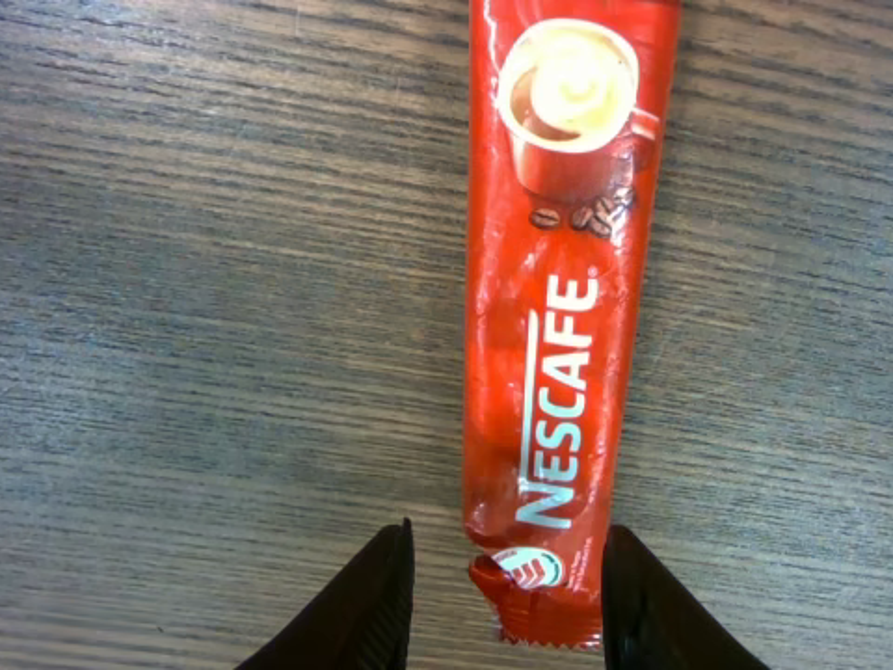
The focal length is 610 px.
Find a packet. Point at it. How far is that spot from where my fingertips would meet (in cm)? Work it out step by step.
Where the fingertips would meet: at (506, 555), depth ≈ 9.5 cm
Packet: at (573, 56), depth ≈ 7.7 cm
Forward = object depth - fingertip depth = 7.7 - 9.5 = -1.8 cm
Right of the fingertips ≈ 0.9 cm
Down from the fingertips ≈ -7.0 cm
Straight-line distance = √(forward² + right² + down²) = √((-1.8)² + 0.9² + (-7.0)²) = 7.3 cm
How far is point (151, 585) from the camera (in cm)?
12.9
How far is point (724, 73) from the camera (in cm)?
9.0
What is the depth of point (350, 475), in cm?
11.8
